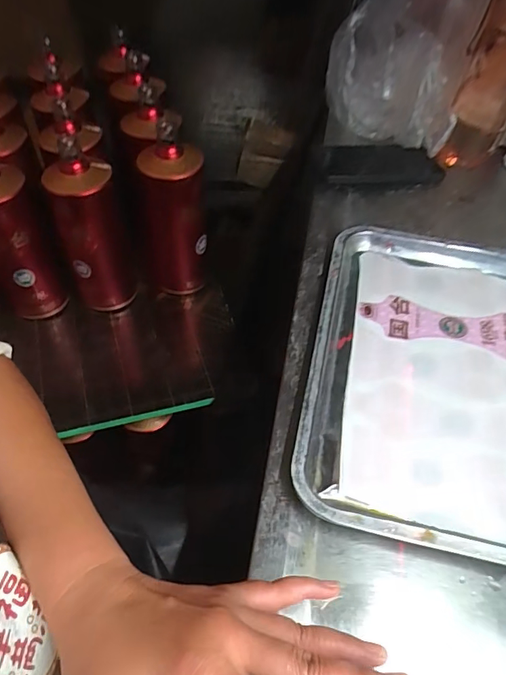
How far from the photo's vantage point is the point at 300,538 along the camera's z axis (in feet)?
0.990

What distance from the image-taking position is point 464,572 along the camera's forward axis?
0.299m

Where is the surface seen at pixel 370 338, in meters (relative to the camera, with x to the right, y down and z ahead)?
(0.110, 0.008, 0.448)

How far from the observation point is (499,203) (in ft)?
2.116

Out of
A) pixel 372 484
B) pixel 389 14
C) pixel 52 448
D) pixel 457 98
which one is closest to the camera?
pixel 52 448

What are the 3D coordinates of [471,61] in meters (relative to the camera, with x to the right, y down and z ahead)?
(0.261, -0.319, 0.652)

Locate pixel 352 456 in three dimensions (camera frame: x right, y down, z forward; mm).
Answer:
(79, 100, 357)

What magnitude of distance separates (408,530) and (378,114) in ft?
1.982

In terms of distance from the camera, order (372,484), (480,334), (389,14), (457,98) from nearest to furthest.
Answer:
(372,484) < (480,334) < (457,98) < (389,14)

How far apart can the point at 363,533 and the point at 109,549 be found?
18.2cm

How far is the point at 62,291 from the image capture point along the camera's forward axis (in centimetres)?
67.9

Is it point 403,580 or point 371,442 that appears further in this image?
point 371,442

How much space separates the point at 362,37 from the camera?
0.712 metres

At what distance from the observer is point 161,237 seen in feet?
2.117

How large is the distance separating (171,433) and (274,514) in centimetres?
29.8

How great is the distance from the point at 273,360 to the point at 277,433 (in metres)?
0.243

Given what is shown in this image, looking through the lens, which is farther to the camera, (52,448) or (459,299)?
(459,299)

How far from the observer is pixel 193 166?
57.9cm

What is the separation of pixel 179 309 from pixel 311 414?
0.346 metres

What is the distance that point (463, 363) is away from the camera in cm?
43.4

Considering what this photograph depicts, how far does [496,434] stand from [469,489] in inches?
2.48

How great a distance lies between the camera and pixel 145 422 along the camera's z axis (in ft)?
1.882

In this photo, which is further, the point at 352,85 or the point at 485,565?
the point at 352,85
